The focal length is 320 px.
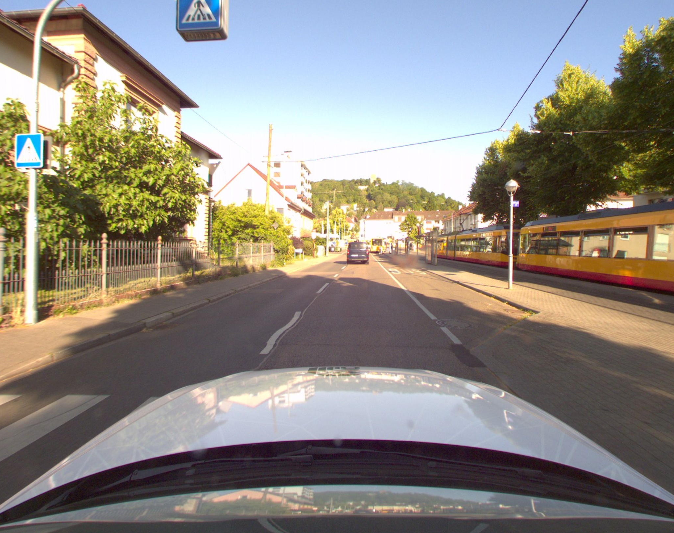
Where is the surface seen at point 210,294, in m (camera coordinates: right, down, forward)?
(-4.08, 0.87, 10.20)

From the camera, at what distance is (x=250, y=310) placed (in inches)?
319

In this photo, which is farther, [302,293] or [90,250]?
[302,293]

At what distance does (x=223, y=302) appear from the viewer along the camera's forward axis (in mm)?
9461

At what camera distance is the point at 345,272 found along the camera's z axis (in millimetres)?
19803

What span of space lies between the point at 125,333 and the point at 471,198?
39516 mm

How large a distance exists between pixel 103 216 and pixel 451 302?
33.2 ft

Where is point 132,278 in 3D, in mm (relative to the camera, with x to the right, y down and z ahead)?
(-7896, 431, 12095)

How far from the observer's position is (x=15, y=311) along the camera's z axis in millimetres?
5944

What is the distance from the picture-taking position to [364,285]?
42.6 ft

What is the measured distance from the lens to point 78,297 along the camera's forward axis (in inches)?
306

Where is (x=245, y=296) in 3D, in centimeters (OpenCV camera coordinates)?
(-303, 95, 1044)

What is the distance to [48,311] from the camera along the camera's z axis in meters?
6.22

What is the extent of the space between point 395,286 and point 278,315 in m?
6.32

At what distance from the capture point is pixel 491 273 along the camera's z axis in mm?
19268

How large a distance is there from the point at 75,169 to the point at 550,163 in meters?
27.1

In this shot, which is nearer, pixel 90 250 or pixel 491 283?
pixel 90 250

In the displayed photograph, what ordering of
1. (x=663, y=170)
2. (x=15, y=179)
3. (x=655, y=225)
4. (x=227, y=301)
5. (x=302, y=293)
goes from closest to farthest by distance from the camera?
(x=15, y=179)
(x=227, y=301)
(x=302, y=293)
(x=655, y=225)
(x=663, y=170)

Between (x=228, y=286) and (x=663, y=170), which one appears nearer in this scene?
(x=228, y=286)

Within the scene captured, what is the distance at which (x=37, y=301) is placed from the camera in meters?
6.87

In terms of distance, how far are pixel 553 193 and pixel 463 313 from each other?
896 inches

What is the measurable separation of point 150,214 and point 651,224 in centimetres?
1689

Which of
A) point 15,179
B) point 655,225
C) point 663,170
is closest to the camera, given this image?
point 15,179
